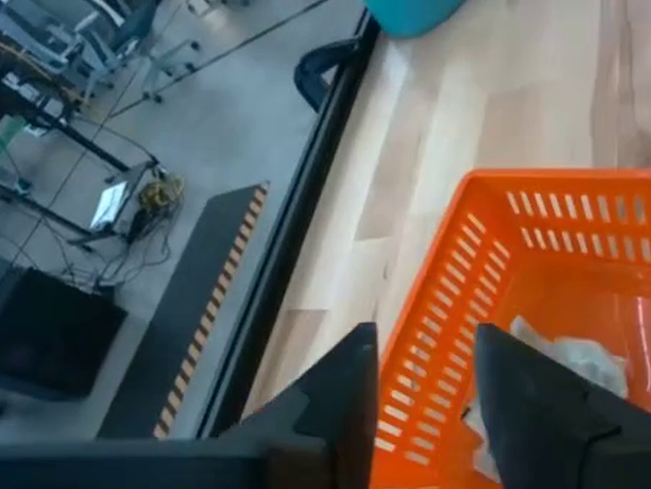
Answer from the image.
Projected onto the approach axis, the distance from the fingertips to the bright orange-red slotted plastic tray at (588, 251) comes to 0.113 meters.
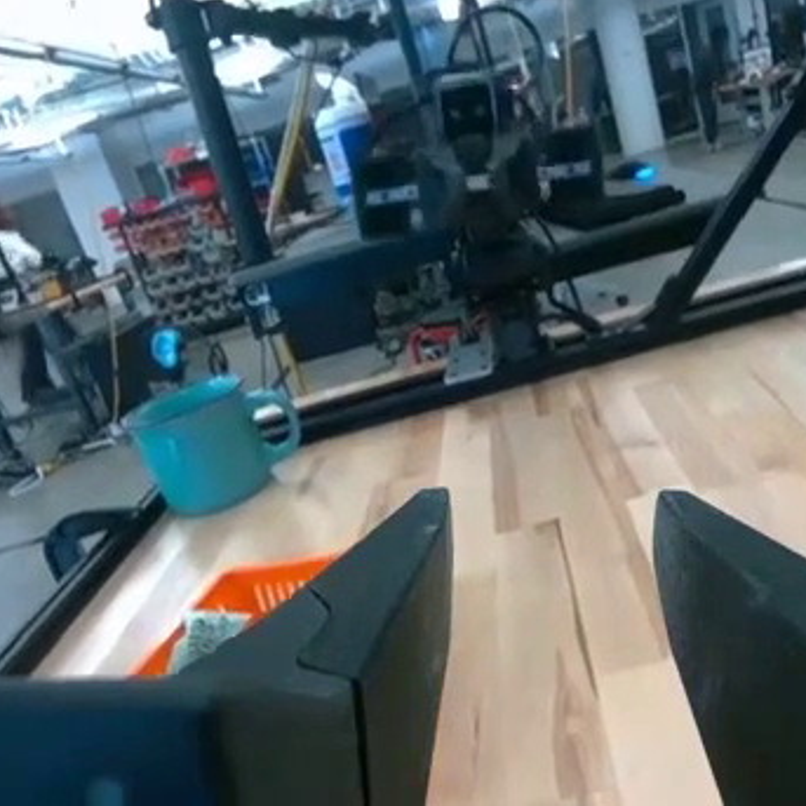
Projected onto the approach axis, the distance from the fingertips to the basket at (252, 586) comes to 0.230 meters.
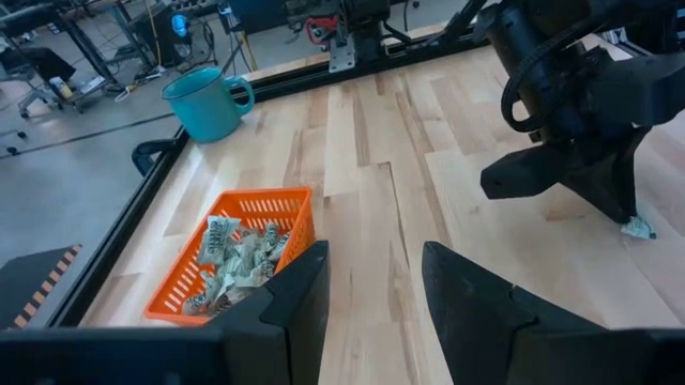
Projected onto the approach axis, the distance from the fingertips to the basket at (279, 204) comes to 0.248 meters.
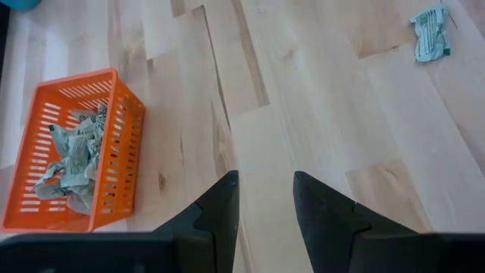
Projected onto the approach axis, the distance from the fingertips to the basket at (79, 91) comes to 0.170 meters.
